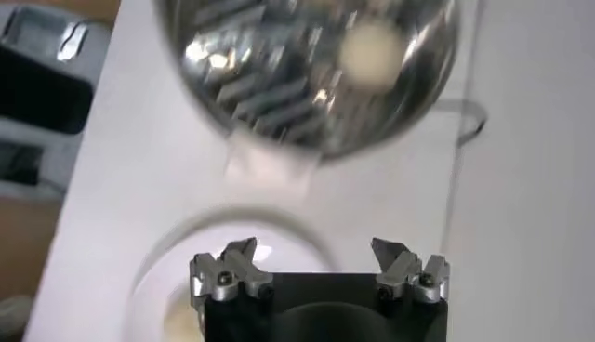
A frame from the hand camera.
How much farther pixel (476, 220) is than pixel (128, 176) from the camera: 0.080m.
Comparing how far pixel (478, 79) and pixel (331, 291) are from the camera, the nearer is pixel (331, 291).
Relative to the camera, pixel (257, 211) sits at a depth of 0.468m.
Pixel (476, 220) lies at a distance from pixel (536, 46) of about 0.333m.
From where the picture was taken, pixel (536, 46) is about 0.540m away.
